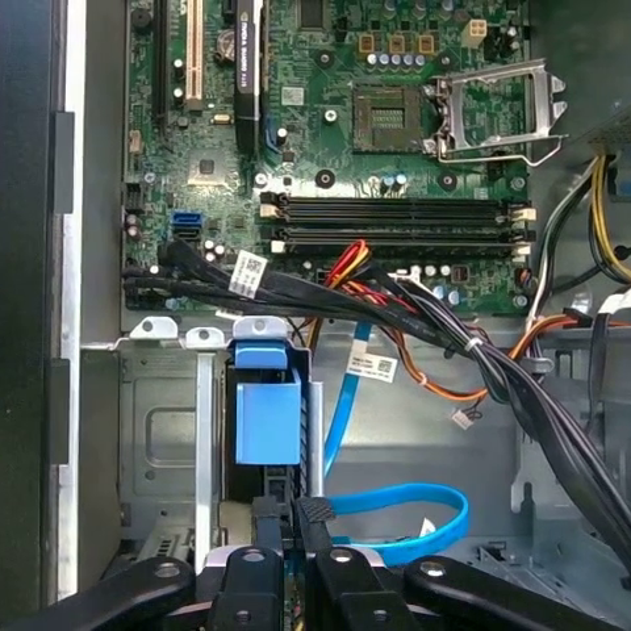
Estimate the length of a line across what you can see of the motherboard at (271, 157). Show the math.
Actual size ≈ 23.0 cm
Opposite edges: (125, 157), (514, 157)
Size in pixels = 514 - 125 = 389 px
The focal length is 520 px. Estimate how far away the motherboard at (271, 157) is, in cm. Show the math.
Distance = focal length × actual size / size in pixels = 520 × 23.0 / 389 = 30.7 cm
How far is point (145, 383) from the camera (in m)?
0.322
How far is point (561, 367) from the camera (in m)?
0.278
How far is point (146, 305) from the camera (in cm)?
30.9
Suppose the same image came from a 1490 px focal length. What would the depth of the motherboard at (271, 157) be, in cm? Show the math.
Distance = focal length × actual size / size in pixels = 1490 × 23.0 / 389 = 88.1 cm
